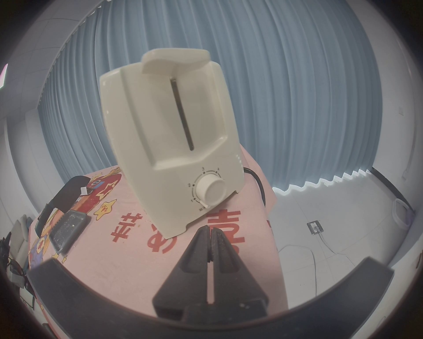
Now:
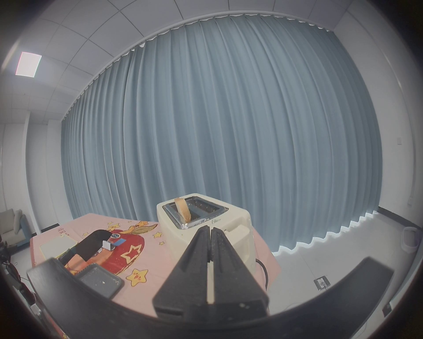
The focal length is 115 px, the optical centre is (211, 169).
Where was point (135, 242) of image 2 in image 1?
[112, 180]
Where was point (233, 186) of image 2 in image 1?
hidden
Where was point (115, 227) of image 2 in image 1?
[98, 176]
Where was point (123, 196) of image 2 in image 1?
[110, 153]
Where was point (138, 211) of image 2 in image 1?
hidden
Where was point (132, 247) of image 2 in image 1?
[108, 184]
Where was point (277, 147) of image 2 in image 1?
[270, 77]
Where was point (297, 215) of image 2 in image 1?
[290, 154]
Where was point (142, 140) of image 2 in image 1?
hidden
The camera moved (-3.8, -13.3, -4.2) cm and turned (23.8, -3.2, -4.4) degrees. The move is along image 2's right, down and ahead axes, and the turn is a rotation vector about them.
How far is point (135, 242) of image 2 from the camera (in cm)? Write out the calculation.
In image 1: (112, 180)
Lens distortion: too large to triangulate
Depth ≈ 33.2 cm
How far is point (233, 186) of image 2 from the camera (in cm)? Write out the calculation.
In image 1: hidden, so can't triangulate
Depth ≈ 90.4 cm
